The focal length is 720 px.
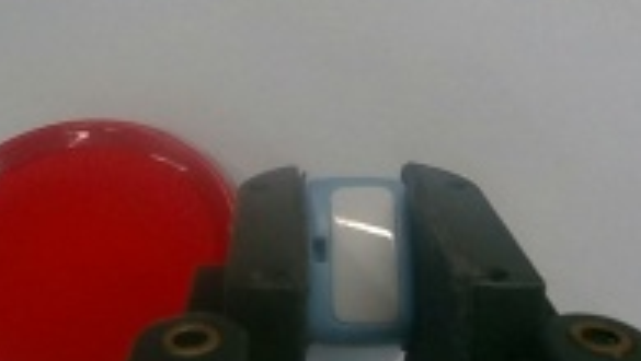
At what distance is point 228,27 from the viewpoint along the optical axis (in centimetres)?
21.9

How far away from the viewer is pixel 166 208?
0.165 metres

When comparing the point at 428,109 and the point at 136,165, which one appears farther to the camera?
the point at 428,109

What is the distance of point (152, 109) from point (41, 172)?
40 mm

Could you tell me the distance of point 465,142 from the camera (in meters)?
0.199

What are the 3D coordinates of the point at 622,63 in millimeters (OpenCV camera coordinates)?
(91, -35, 220)

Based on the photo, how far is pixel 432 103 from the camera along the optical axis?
206 millimetres

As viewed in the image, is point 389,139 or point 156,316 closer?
point 156,316

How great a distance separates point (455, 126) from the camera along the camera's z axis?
7.95 inches

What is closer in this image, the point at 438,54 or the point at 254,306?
the point at 254,306

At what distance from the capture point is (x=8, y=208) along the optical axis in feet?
0.533

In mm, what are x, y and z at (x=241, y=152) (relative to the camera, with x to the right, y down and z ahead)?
(-21, -8, 193)

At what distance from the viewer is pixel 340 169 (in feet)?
0.628

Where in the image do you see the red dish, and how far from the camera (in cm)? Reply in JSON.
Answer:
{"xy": [64, 267], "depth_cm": 15.6}

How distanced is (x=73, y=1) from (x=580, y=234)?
0.164 metres

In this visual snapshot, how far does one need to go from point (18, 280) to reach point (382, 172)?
94 mm

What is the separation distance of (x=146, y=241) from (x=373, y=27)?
10.3 centimetres

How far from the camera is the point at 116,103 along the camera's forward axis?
20.0cm
